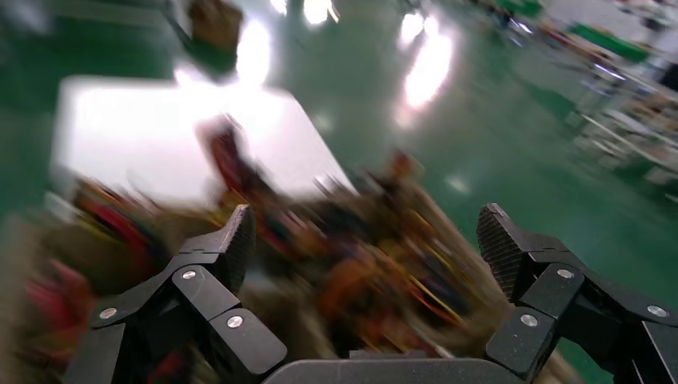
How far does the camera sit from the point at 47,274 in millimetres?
249

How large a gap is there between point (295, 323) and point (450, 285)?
0.526 ft

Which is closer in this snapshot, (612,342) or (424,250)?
(612,342)

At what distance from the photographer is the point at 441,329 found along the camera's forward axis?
32.8 centimetres

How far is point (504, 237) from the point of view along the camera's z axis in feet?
0.407

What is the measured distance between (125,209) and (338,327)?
206 millimetres

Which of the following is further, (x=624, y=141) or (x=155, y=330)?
(x=624, y=141)

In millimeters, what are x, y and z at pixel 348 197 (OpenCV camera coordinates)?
(9, 2, 387)

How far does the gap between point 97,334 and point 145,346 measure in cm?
1.6

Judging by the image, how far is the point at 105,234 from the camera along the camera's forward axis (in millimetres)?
281

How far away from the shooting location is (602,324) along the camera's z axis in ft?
0.297

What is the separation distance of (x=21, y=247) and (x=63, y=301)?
0.047 m

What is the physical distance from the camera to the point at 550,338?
78 mm

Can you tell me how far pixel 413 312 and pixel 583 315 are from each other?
252 mm

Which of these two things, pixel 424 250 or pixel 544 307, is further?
pixel 424 250

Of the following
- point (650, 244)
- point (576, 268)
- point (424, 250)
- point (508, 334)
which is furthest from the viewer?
point (650, 244)

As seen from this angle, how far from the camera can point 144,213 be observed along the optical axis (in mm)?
293

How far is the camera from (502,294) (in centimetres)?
33.7

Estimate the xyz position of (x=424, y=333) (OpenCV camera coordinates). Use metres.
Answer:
(0.077, 0.127, 0.322)

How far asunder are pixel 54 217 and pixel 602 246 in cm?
284.7

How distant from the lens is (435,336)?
32.2 centimetres

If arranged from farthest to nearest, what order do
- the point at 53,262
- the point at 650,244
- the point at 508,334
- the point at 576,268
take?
the point at 650,244 > the point at 53,262 > the point at 576,268 > the point at 508,334

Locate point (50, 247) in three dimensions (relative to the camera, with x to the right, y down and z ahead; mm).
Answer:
(-224, 40, 266)
